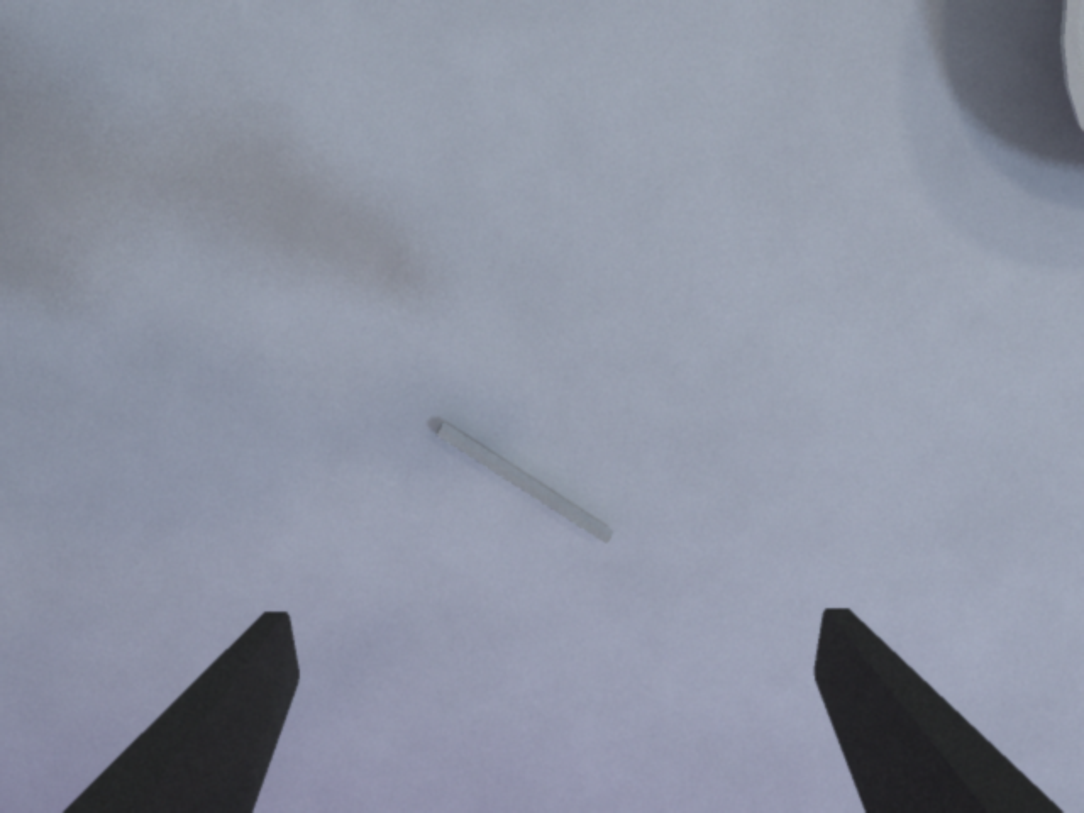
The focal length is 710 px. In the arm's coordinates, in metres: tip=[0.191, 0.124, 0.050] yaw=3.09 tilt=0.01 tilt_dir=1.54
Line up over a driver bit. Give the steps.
Driver bit: at (524, 481)
Going straight down, the gripper lands at: (552, 417)
Error right in the picture ≈ -0.011 m
Error up in the picture ≈ -0.023 m
Picture right, in the arm's axes = (cos(yaw), sin(yaw)) = (cos(3.09), sin(3.09)) = (-0.999, 0.052)
Picture up, in the arm's axes = (-sin(yaw), cos(yaw)) = (-0.052, -0.999)
Move = error right * picture right + error up * picture up = -0.011 * (-0.999, 0.052) + (-0.023) * (-0.052, -0.999) = (0.012, 0.022) m
Target = tip + move = (0.191, 0.124) + (0.012, 0.022) = (0.203, 0.146) m
Distance to move = sqrt(0.012^2 + 0.022^2) = 0.025 m
Already lined up (within 0.02 m)? 0.025 >= 0.02, so no
